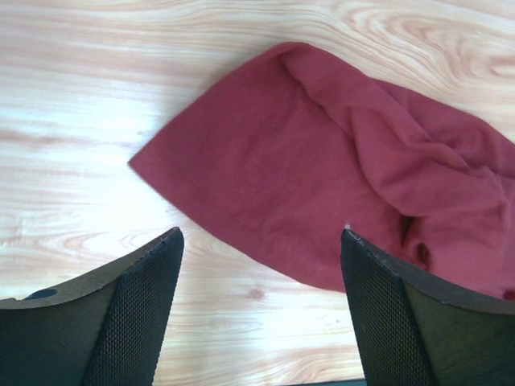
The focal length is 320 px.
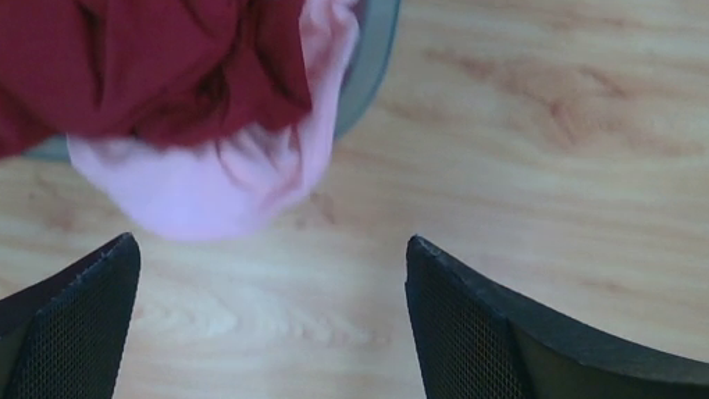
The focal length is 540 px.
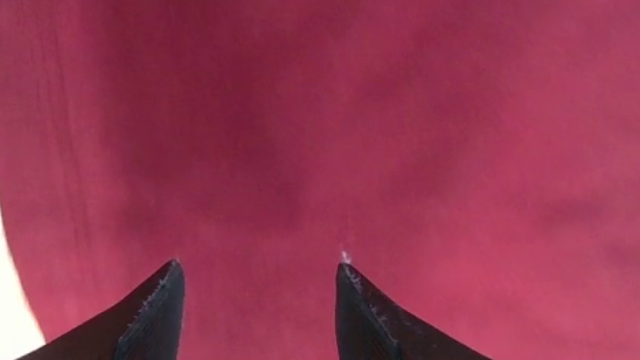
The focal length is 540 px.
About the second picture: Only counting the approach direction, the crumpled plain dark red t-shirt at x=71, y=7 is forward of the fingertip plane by 15.8 cm.
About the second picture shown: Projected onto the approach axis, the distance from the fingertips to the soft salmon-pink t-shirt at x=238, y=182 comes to 9.8 cm.
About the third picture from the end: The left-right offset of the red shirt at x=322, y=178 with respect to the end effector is 5.5 cm to the right.
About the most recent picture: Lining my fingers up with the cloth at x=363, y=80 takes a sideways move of 3.0 cm to the right.
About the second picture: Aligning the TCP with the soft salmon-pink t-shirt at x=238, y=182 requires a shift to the left.
